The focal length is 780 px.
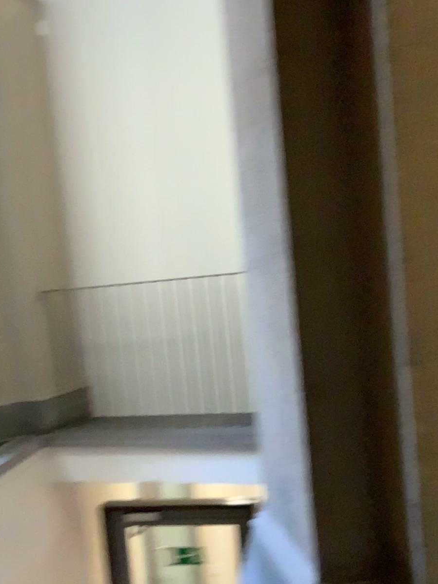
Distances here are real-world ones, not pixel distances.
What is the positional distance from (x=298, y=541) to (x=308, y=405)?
0.35 metres

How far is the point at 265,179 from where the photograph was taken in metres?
1.85

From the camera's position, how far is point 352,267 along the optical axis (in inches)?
70.9

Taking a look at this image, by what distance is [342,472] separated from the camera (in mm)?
1813

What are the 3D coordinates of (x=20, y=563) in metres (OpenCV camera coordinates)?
(-1.25, 1.71, 4.80)

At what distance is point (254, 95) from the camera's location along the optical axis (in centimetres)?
188

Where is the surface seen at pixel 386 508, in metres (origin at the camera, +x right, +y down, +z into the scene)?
(0.38, 0.50, 1.77)

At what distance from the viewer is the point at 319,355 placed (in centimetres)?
179

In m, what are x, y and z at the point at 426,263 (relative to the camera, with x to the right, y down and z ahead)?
(0.43, -0.06, 1.65)

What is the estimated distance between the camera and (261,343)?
2044 millimetres

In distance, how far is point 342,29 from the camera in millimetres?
1780

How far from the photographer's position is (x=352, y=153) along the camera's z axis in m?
1.79

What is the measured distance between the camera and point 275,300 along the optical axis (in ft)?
6.17
